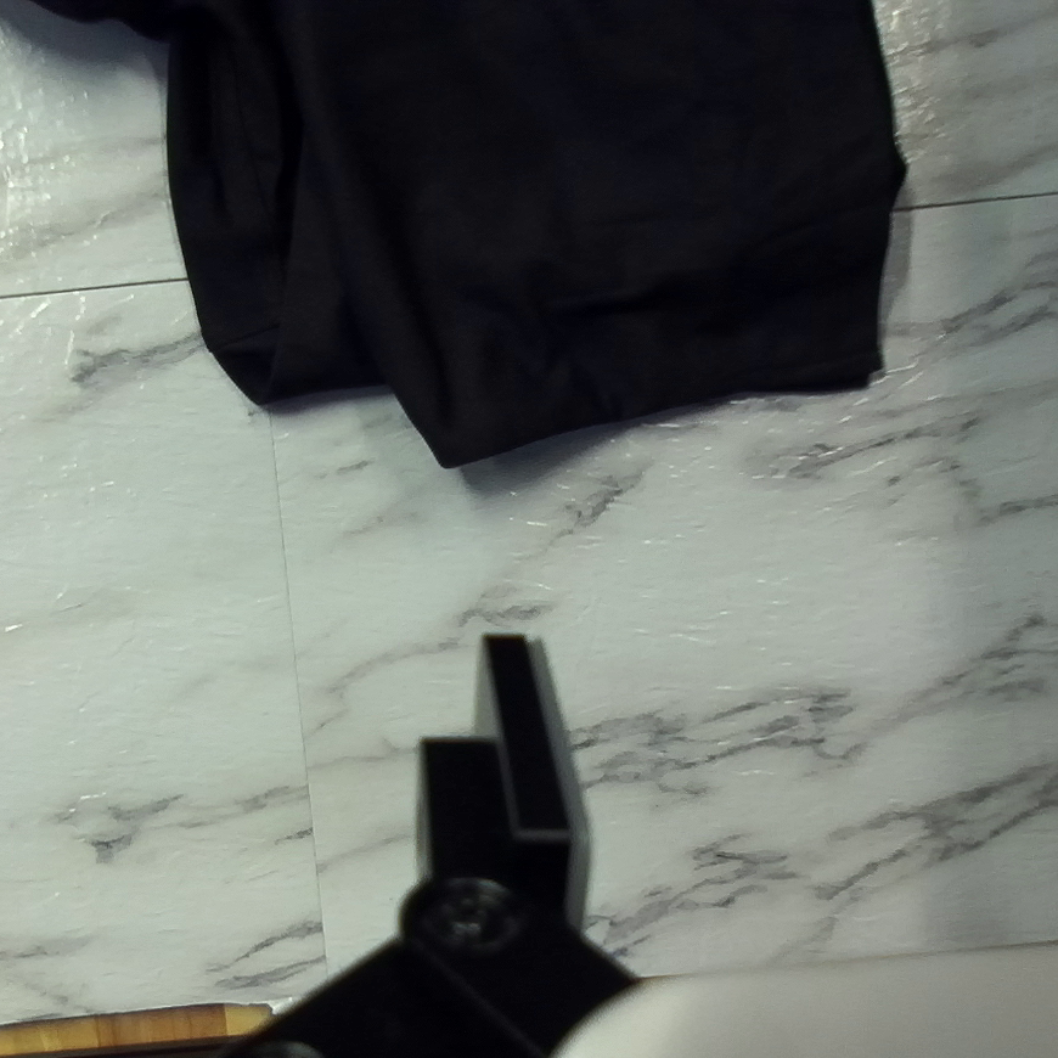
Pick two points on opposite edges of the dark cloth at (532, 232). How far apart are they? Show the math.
Actual size ≈ 24.7 cm
Endpoints: (179, 232), (887, 232)
Size in the image = 887 − 179 = 708 px
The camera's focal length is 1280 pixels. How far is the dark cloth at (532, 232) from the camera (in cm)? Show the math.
Distance = focal length × actual size / size in the image = 1280 × 24.7 / 708 = 44.7 cm
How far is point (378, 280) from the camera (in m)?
0.437
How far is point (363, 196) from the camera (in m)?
0.437
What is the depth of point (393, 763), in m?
0.482
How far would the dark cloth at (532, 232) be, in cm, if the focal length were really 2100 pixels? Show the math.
Distance = focal length × actual size / size in the image = 2100 × 24.7 / 708 = 73.3 cm
